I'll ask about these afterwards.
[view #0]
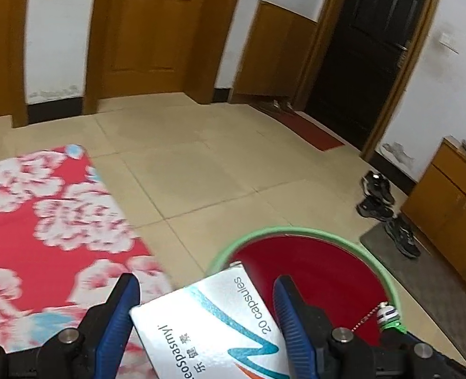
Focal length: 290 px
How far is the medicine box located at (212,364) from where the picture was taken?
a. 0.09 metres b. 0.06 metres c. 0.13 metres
a
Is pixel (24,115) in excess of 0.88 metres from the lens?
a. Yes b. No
a
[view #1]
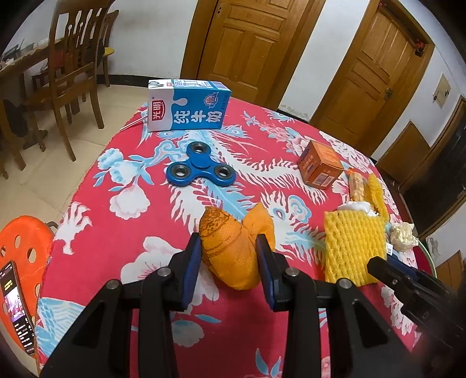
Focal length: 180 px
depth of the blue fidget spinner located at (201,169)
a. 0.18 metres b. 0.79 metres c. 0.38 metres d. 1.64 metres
a
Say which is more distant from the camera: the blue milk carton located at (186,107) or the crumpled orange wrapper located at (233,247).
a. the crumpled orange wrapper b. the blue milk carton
b
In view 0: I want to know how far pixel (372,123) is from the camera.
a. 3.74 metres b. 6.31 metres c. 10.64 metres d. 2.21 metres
d
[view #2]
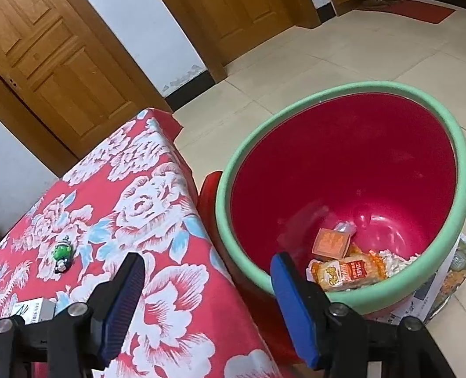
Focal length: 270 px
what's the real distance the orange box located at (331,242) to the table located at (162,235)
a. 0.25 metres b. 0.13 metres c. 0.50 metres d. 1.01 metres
a
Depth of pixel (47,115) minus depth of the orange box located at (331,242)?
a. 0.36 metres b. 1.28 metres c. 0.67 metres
b
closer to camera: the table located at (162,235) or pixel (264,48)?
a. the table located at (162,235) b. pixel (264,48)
a
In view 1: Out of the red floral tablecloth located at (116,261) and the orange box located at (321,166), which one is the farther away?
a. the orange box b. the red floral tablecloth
a
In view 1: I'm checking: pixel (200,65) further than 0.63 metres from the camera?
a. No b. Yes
b
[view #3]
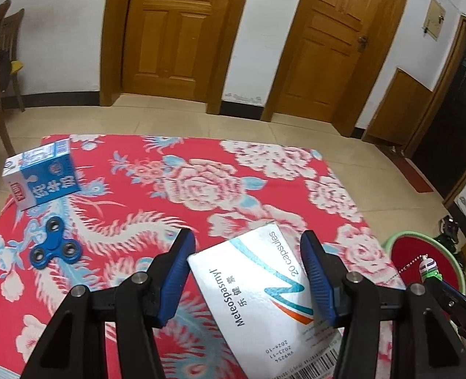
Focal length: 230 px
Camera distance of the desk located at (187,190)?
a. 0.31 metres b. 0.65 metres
a
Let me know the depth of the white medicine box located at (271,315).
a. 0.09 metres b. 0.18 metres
a
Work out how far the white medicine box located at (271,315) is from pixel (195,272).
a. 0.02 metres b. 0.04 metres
b
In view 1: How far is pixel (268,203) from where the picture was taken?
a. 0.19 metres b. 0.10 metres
a
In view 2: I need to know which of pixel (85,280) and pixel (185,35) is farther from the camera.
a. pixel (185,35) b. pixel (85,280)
a
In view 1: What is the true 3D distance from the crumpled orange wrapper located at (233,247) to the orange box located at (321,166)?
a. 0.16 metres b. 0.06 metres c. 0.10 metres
a
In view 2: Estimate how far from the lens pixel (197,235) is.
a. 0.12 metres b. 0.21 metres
b
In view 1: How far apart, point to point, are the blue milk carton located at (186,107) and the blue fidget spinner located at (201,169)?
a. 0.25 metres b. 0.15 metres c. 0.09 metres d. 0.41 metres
c
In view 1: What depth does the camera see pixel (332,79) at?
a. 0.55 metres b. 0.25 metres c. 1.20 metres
c
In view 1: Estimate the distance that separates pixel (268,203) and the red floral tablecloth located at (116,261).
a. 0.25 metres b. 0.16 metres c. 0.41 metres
b
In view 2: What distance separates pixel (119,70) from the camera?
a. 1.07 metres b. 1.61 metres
b
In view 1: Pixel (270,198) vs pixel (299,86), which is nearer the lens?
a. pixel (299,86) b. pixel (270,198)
b
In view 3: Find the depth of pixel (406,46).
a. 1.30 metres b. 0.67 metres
a
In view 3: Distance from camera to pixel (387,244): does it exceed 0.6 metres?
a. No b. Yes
a
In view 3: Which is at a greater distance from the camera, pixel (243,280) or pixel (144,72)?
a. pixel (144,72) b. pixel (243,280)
a
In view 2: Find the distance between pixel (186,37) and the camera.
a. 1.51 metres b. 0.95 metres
a
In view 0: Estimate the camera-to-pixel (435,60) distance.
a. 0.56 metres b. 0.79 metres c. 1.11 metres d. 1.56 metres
d
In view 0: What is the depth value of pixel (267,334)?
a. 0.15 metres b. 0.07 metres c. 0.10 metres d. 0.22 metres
c
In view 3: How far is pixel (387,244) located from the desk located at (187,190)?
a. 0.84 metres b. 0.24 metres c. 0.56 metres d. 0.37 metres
d
